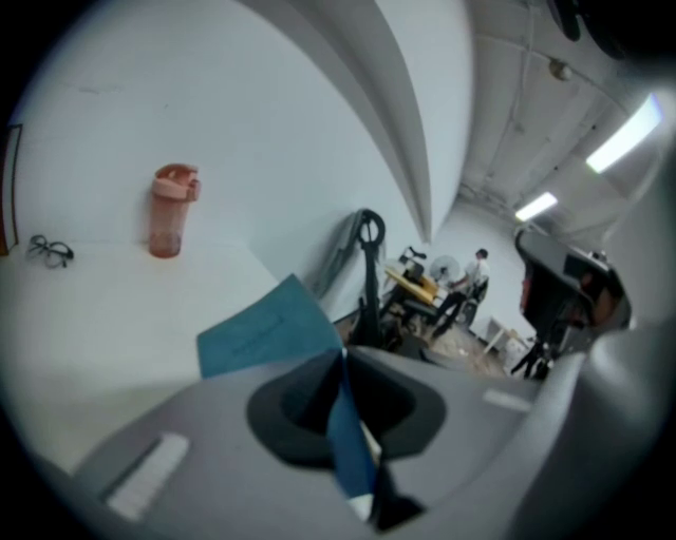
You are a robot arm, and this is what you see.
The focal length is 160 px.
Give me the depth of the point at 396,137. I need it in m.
approximately 0.630 m
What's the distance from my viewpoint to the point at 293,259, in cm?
approximately 62.2 cm
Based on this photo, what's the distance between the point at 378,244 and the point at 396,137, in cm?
approximately 57.1 cm
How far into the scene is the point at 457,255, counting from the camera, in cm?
approximately 347.3 cm
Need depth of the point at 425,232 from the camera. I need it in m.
approximately 2.551 m
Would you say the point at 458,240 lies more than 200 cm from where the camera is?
yep
